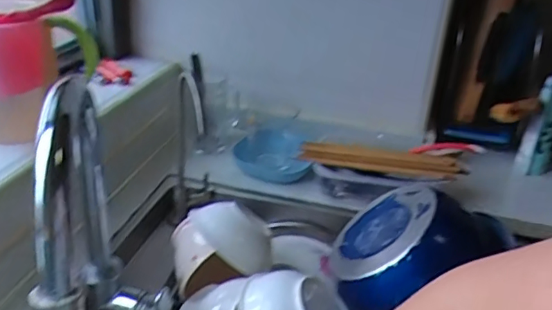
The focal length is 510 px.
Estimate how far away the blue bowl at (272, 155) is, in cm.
83.4
